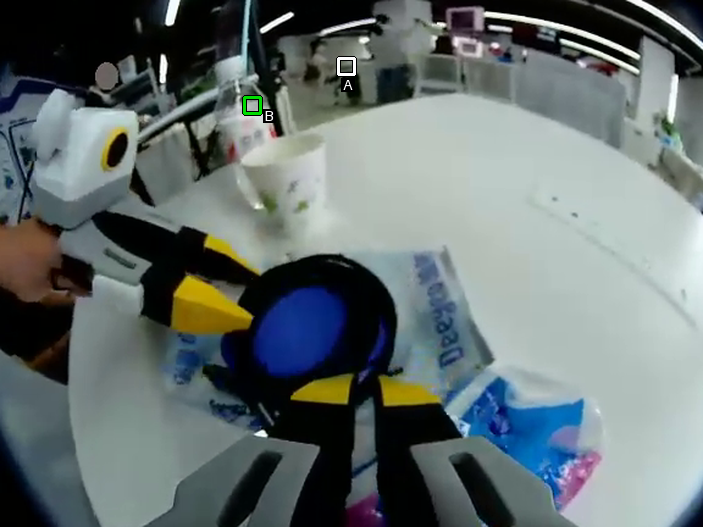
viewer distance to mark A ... 125.3 inches
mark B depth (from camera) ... 8.2 inches
